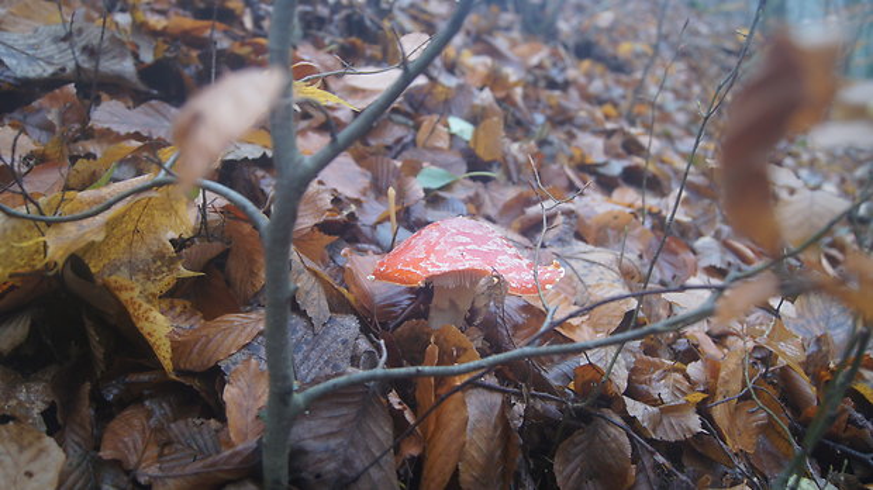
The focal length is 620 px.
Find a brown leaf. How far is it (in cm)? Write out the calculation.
Position in the image: (763, 127)
Edge pixels: (738, 228), (797, 45)
Span in pixels = √((797 - 738)² + (228 - 45)²) = 192 px
Real span ≈ 6.0 cm
Distance = focal length · real span / span in pixels = 620 · 6.0 / 192 = 19.4 cm
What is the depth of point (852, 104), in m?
0.189
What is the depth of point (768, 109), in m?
0.191
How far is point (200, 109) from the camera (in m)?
0.189
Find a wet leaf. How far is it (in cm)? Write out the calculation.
Position in the image: (221, 117)
Edge pixels: (176, 165), (273, 69)
Span in pixels = √((273 - 176)² + (165 - 69)²) = 136 px
Real span ≈ 4.2 cm
Distance = focal length · real span / span in pixels = 620 · 4.2 / 136 = 19.1 cm
